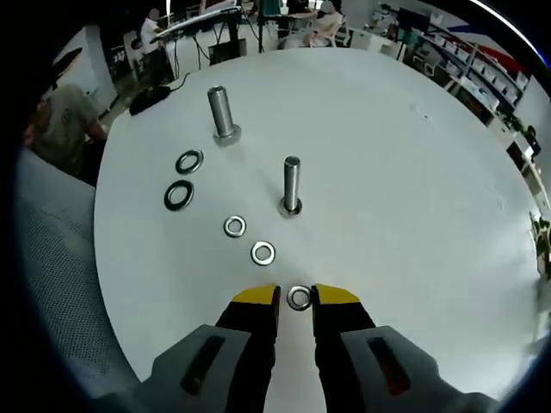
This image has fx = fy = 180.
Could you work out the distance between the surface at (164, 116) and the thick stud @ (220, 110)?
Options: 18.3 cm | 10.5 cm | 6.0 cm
18.3 cm
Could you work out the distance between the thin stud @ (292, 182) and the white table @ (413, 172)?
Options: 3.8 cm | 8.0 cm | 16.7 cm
16.7 cm
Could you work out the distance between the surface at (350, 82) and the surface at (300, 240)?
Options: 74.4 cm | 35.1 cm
35.1 cm
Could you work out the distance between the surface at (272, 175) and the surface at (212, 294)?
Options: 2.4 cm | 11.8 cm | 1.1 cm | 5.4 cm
11.8 cm
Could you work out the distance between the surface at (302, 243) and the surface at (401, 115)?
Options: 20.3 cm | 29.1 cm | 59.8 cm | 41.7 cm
29.1 cm
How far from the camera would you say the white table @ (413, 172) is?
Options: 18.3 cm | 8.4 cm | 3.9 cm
18.3 cm
